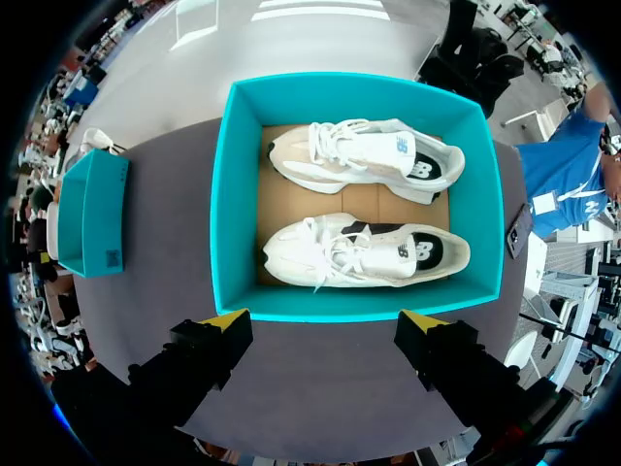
the box wall located at column 235, row 215 depth from viewpoint ... 0.247 m
point column 178, row 136 z-depth ... 0.333 m
viewer distance to point column 315, row 267 ... 0.255 m
depth to point column 448, row 195 ... 0.337 m
